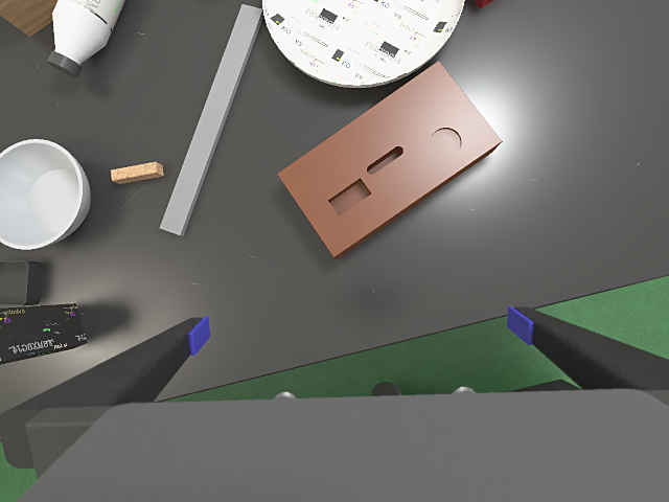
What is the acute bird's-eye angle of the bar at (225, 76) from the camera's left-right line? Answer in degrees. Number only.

71

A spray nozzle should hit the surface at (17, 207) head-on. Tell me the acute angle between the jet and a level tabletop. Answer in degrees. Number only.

36

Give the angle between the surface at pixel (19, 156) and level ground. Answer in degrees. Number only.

68

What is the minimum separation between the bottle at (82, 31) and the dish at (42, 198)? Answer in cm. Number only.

8

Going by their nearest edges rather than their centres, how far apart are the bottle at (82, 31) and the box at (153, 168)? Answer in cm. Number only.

12

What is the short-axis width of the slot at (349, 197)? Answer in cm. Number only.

2

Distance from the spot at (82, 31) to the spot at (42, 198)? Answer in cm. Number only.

20

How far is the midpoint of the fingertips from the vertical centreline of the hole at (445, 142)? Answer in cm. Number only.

18

